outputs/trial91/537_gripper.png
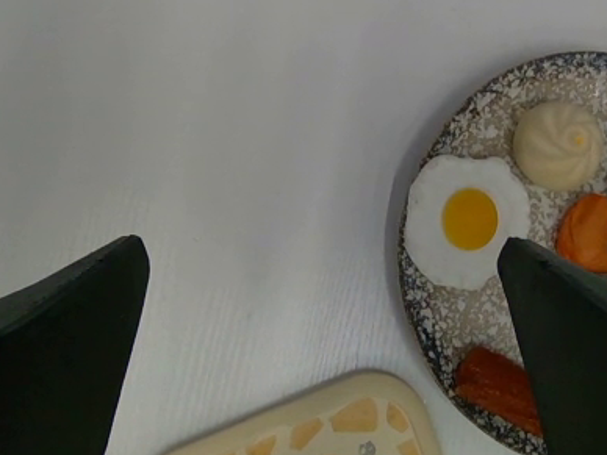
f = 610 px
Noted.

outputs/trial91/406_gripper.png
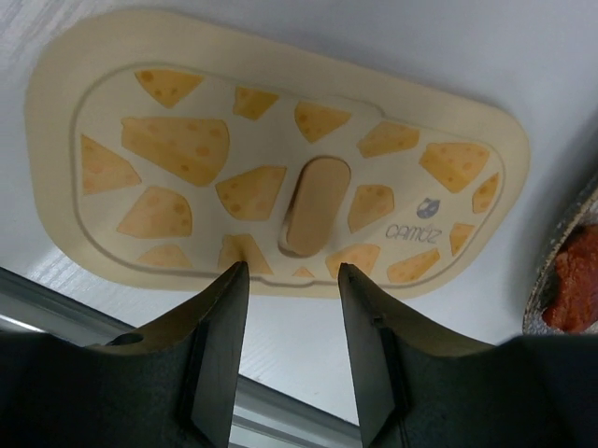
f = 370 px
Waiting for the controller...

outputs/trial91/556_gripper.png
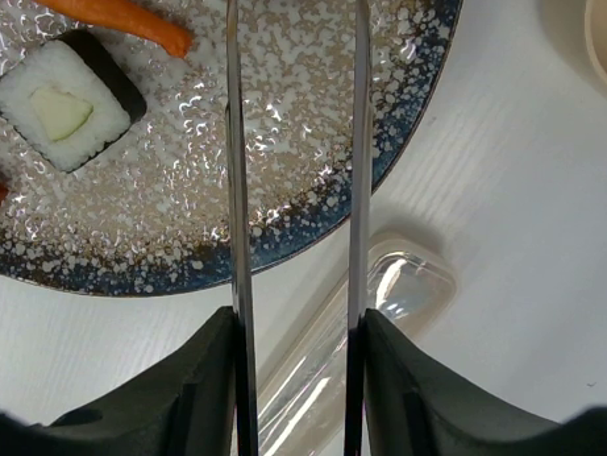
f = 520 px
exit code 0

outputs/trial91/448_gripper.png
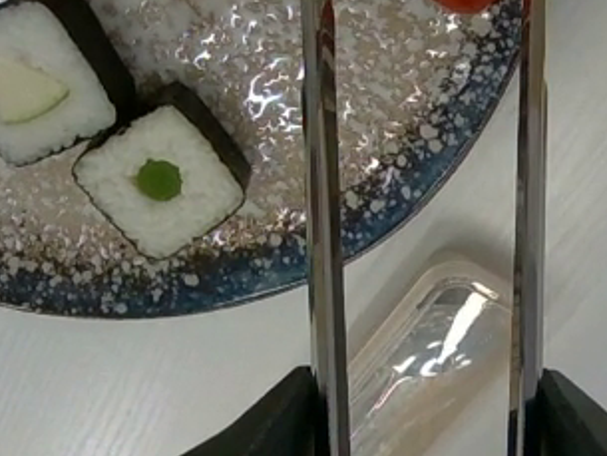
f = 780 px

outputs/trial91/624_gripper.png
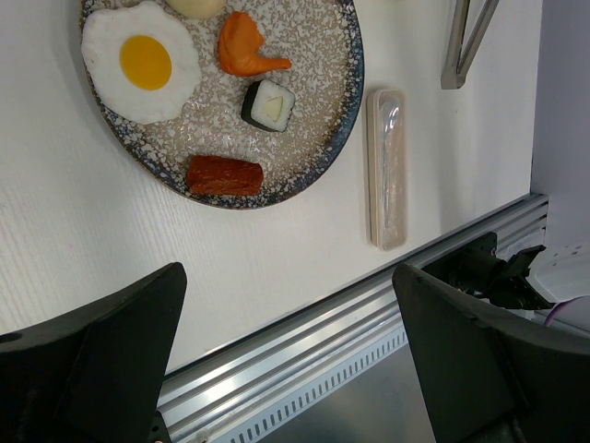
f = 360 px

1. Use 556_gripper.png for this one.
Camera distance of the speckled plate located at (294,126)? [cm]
22.1 centimeters
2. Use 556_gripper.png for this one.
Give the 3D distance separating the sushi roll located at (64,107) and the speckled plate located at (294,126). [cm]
9.0 centimeters
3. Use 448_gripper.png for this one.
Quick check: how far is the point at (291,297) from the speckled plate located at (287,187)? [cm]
5.0 centimeters
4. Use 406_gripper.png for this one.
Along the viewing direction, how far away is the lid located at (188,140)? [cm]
11.1 centimeters
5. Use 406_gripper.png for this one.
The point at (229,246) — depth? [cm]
13.9 centimeters
